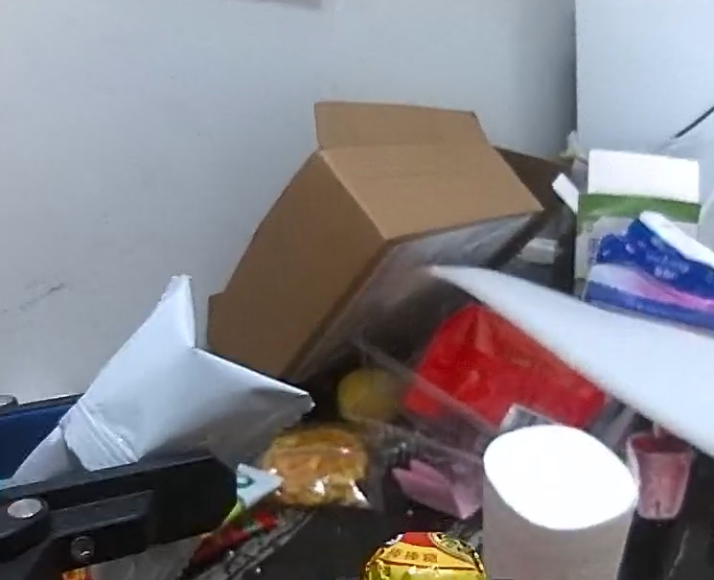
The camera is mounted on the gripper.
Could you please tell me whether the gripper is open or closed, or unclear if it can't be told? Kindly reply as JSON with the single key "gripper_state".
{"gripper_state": "unclear"}

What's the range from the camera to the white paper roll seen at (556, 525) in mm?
208 millimeters.

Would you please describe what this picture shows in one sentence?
A cluttered dark surface against a pale wall holds a tilted brown cardboard box, a silvery-white pouch, a white cylinder, a red object and various packaged items, with a black mechanical part at the lower left.

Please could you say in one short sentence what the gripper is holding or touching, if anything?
Nothing is clearly held, and it isn't clear whether the black part at the lower left touches the silvery-white pouch behind it.

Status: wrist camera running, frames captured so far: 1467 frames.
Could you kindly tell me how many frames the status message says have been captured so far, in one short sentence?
The status message says 1467 frames have been captured so far.

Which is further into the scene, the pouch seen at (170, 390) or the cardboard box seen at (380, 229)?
The cardboard box.

